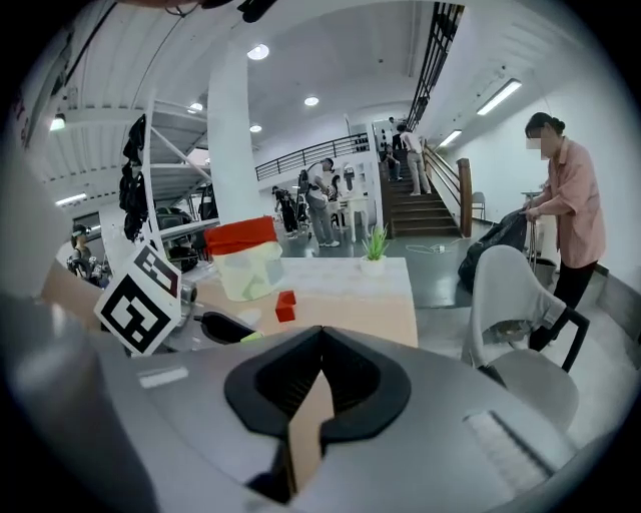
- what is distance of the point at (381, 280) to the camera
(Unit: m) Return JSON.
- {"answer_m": 0.36}
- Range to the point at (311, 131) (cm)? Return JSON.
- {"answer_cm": 556}
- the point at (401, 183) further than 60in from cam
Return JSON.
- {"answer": true}
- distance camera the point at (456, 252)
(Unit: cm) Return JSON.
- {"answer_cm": 152}
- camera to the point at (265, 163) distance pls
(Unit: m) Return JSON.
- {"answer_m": 6.44}
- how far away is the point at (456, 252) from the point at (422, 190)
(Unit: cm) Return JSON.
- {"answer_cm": 214}
